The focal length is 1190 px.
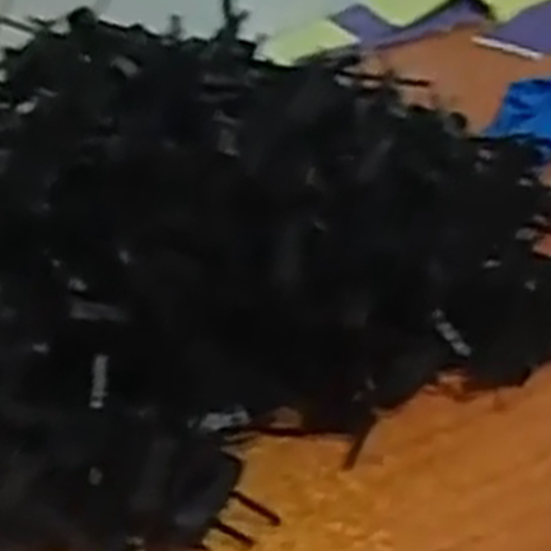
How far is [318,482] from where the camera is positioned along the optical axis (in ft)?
2.456

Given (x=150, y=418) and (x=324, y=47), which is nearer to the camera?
(x=150, y=418)

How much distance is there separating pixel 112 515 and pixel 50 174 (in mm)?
217

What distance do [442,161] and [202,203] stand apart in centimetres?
24.6

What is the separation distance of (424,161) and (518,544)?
0.324 m

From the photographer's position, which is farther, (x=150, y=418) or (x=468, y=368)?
(x=468, y=368)

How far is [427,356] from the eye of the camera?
812mm

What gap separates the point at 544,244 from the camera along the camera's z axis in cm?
92.6

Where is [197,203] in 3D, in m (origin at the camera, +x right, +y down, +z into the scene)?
(-0.048, -0.044, 0.756)

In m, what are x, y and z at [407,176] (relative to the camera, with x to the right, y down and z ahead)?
(0.095, -0.071, 0.862)

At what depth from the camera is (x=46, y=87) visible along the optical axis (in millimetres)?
881

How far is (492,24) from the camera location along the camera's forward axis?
134.1 centimetres

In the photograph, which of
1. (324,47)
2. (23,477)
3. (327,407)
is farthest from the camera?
(324,47)

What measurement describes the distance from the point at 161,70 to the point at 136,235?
0.385ft

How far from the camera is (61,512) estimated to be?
2.335ft

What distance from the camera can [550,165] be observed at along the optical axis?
1.034m

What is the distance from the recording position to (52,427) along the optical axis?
2.371ft

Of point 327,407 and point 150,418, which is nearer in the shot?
point 150,418

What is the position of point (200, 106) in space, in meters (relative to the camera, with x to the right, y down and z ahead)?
(-0.047, -0.106, 0.779)

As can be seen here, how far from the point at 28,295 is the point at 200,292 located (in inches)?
4.29

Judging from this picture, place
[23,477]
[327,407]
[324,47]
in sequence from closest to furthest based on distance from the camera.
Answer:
[23,477] → [327,407] → [324,47]

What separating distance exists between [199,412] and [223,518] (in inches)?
2.81

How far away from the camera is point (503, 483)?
0.728m
